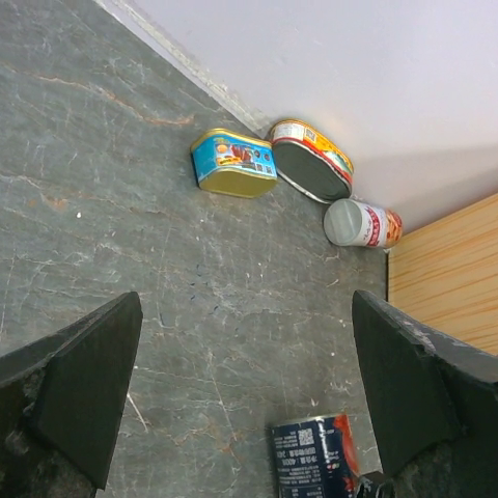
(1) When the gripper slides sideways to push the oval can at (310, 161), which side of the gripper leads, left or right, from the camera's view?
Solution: right
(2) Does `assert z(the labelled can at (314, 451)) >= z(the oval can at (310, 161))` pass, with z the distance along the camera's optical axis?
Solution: no
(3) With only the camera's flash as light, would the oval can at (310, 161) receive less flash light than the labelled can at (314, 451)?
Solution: yes
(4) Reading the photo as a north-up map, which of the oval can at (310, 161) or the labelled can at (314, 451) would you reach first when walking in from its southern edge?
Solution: the labelled can
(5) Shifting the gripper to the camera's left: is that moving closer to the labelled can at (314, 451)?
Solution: no
